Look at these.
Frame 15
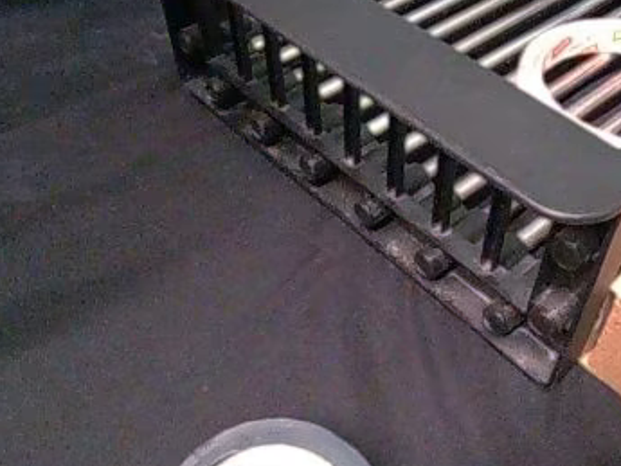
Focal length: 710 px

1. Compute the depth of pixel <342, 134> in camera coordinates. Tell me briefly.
Pixel <342, 134> is at a depth of 27.7 centimeters.
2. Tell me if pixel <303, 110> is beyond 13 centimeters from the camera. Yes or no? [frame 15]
yes
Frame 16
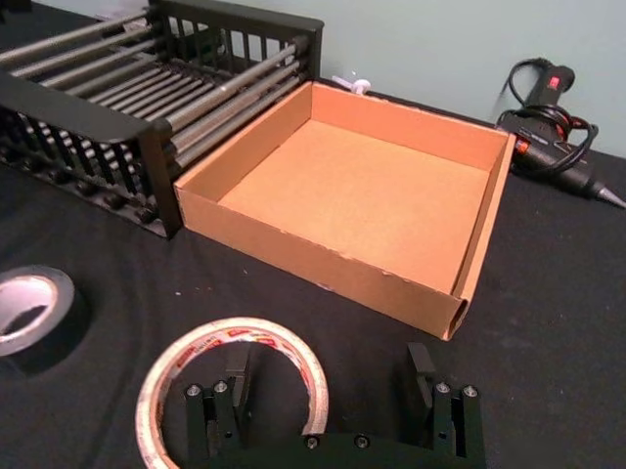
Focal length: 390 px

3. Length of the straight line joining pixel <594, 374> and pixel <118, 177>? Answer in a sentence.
A straight line from pixel <594, 374> to pixel <118, 177> would be 34.4 centimeters long.
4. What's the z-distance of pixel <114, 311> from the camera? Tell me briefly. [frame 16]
From the lens, pixel <114, 311> is about 23.4 centimeters away.
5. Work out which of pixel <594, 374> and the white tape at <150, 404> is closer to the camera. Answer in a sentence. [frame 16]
Looking at pixel <594, 374> and the white tape at <150, 404>, what sits nearer the lens is the white tape at <150, 404>.
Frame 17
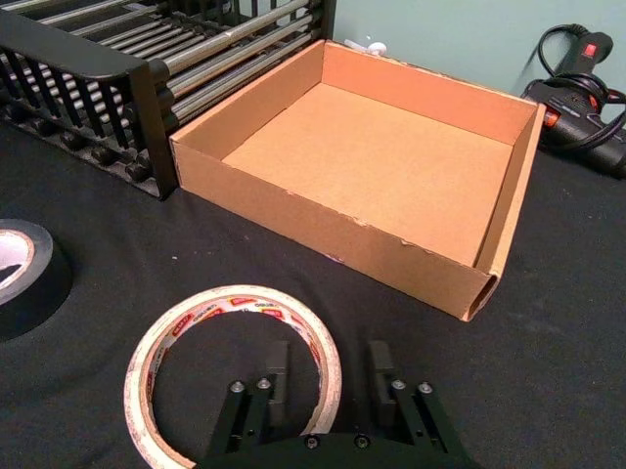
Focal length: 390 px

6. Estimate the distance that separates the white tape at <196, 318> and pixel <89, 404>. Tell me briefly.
The white tape at <196, 318> and pixel <89, 404> are 5.7 centimeters apart.
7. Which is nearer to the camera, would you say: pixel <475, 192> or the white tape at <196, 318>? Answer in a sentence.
In this photo, of pixel <475, 192> and the white tape at <196, 318>, the one closer to the camera is the white tape at <196, 318>.
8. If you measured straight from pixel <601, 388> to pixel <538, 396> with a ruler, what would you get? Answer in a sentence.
Taking depth into account, pixel <601, 388> and pixel <538, 396> are 3.4 centimeters apart.
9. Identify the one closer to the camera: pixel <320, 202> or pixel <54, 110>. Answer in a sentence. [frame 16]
Of pixel <54, 110> and pixel <320, 202>, the one nearer the lens is pixel <54, 110>.
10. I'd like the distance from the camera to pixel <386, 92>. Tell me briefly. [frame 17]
Pixel <386, 92> appears at a camera distance of 35.4 centimeters.
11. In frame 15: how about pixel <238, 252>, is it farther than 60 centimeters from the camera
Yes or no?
no
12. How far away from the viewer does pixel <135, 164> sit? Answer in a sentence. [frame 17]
Seen from the camera, pixel <135, 164> lies at a depth of 24.9 centimeters.
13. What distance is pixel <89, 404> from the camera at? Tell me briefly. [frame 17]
The depth of pixel <89, 404> is 16.4 centimeters.
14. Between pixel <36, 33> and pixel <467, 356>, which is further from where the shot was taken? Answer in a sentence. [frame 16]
As for pixel <467, 356> and pixel <36, 33>, the farther away is pixel <36, 33>.
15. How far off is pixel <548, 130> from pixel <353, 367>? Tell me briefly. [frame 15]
The Euclidean distance from pixel <353, 367> to pixel <548, 130> measures 10.1 centimeters.
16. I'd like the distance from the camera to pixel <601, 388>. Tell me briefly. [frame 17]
Pixel <601, 388> is at a depth of 18.5 centimeters.
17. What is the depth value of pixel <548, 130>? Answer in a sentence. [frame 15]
From where the picture was taken, pixel <548, 130> is about 16.9 centimeters away.
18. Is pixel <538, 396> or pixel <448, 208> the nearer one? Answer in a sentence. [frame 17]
Comparing how far pixel <538, 396> and pixel <448, 208> are from the camera, the nearer is pixel <538, 396>.
